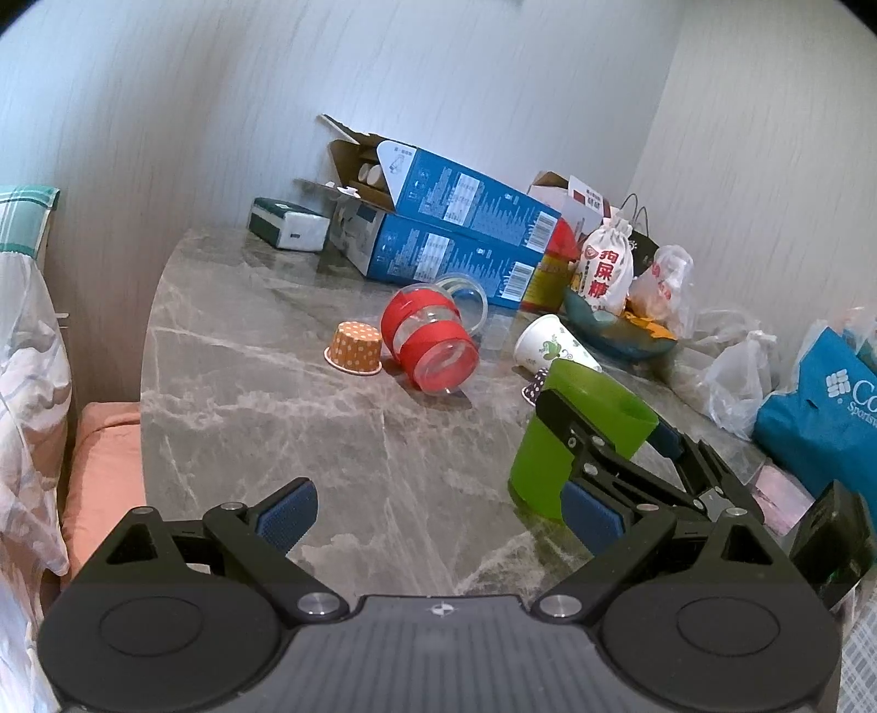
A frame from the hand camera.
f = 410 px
Would a student be correct in claiming the camera is closer to the green plastic cup at (x=543, y=461) than to the white paper cup at (x=546, y=340)?

yes

Suppose a detector swapped the horizontal pixel positions of the orange dotted cup at (x=354, y=350) and the green plastic cup at (x=543, y=461), with x growing rightward. Would the x-value it gives the green plastic cup at (x=543, y=461) be too small or too large?

too small

If a person has spotted the orange dotted cup at (x=354, y=350), is looking rightward in the picture the right advice for finding the white paper cup at (x=546, y=340)?

yes

Sweeping upward from the bottom border of the picture, would the orange dotted cup at (x=354, y=350) be reached after the green plastic cup at (x=543, y=461)?

yes

If this picture were rotated 90 degrees counterclockwise, which of the white paper cup at (x=546, y=340) or the green plastic cup at (x=543, y=461) would be further left?

the white paper cup

